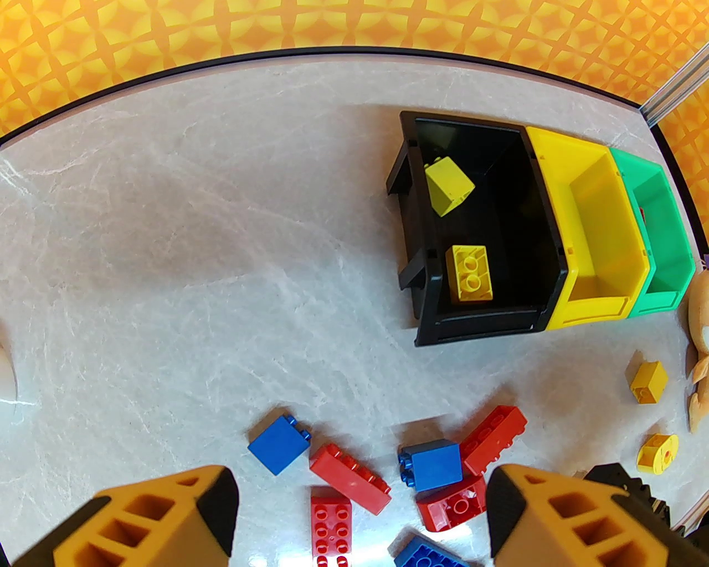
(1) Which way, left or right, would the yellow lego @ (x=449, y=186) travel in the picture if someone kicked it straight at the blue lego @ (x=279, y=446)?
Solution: left
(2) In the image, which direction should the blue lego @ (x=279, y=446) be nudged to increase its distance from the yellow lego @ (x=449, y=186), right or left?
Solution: left
